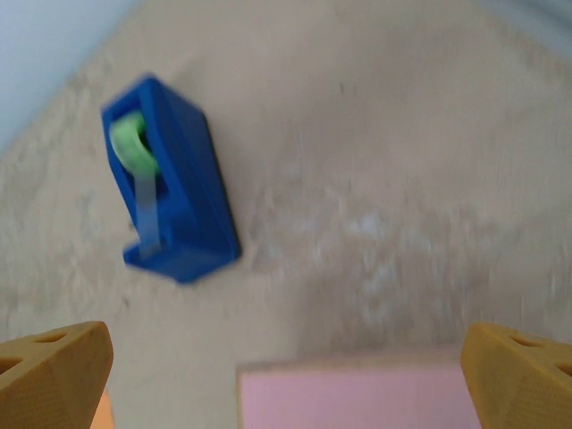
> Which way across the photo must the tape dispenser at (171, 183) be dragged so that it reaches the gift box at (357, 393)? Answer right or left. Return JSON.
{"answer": "right"}
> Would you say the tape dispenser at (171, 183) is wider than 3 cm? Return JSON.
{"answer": true}
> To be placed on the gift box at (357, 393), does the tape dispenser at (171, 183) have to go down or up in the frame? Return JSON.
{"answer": "down"}
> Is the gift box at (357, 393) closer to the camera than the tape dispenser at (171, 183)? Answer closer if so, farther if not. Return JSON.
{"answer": "closer"}
